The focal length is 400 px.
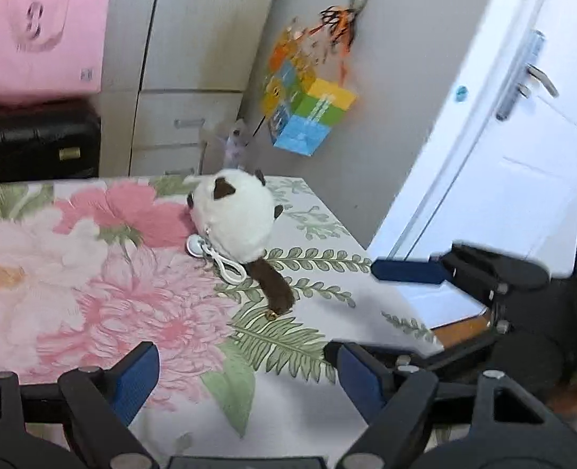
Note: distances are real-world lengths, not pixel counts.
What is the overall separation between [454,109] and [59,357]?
724mm

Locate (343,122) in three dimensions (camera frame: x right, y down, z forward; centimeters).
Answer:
(12.7, -25.3, 86.6)

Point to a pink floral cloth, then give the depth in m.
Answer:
[113, 300], 0.283 m

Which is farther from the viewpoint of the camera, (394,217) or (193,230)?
(394,217)

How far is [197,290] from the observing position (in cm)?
32.4

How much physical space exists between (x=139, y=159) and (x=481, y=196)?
963 mm

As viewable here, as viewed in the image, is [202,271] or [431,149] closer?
[202,271]

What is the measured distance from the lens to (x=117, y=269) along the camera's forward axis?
309 millimetres

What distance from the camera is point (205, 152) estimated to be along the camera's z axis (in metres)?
1.243

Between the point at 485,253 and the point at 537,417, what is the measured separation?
0.216 metres

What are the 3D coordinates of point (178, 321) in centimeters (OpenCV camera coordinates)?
(-8.5, 6.7, 29.3)

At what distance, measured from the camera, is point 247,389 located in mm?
268

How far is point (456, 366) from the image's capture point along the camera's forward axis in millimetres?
173

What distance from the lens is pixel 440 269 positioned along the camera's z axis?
260 mm

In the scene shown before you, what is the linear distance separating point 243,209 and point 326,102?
1.774ft

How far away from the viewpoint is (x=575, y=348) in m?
0.168

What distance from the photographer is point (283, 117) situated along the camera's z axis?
84.7 cm

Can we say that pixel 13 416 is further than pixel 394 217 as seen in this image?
No
